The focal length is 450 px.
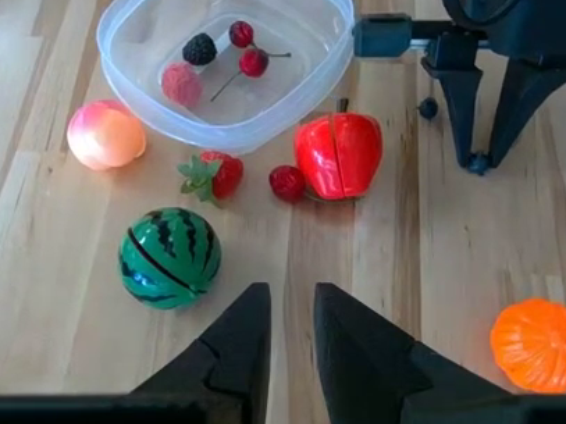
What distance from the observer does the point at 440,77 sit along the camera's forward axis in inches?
11.20

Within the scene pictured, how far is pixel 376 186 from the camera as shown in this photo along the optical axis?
0.323 m

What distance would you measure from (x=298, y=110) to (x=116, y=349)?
0.213m

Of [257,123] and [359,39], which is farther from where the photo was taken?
[257,123]

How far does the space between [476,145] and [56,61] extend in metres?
0.348

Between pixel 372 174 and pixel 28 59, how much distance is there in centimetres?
31.3

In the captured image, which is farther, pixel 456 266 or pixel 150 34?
pixel 150 34

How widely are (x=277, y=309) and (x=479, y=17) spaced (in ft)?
0.683

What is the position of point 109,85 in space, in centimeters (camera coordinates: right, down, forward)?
(-14.4, -10.5, 36.8)

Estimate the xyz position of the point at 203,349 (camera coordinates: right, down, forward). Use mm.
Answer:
(-13, 22, 69)

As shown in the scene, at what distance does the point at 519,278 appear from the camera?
0.962 ft

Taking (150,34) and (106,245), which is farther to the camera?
(150,34)

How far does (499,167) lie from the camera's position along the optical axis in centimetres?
32.6

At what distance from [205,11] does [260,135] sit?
142 mm

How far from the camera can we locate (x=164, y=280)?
0.811 ft

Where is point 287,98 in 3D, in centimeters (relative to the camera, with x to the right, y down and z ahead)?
(0.3, -8.6, 34.4)

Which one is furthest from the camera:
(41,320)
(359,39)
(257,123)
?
(257,123)

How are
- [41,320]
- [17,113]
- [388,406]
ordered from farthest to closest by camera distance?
[17,113], [41,320], [388,406]

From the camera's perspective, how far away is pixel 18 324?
0.289 meters

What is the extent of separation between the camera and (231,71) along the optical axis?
1.210 ft

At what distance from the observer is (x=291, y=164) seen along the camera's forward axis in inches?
13.05

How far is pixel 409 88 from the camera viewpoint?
1.167ft

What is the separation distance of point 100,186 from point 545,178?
318 mm
